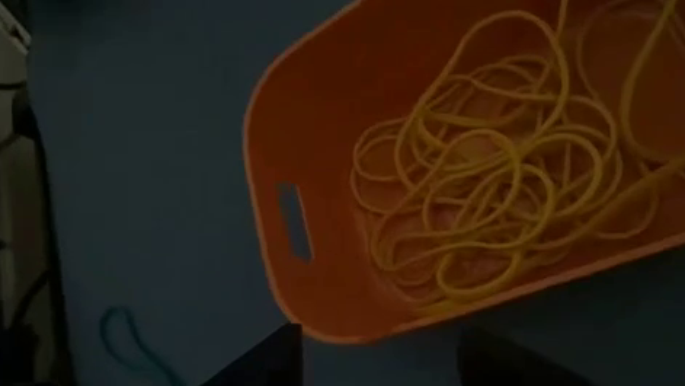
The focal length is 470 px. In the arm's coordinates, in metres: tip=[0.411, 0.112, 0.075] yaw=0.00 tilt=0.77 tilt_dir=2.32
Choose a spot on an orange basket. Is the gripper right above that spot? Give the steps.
Orange basket: pixel (352, 76)
Where the gripper would land: (488, 343)
Gap right in the image ≈ -0.032 m
Gap up in the image ≈ 0.096 m
Image right, in the arm's axes = (cos(yaw), sin(yaw)) = (cos(0.00), sin(0.00)) = (1.000, 0.000)
Image up, in the arm's axes = (-sin(yaw), cos(yaw)) = (0.000, 1.000)
Move = gap right × image right + gap up × image up = -0.032 × (1.000, 0.000) + 0.096 × (0.000, 1.000) = (-0.032, 0.096) m
Target = tip + move = (0.411, 0.112) + (-0.032, 0.096) = (0.379, 0.208) m
Length of the move = √((-0.032)² + 0.096²) = 0.101 m
Lined up (within 0.02 m)? 0.101 ≥ 0.02, so no
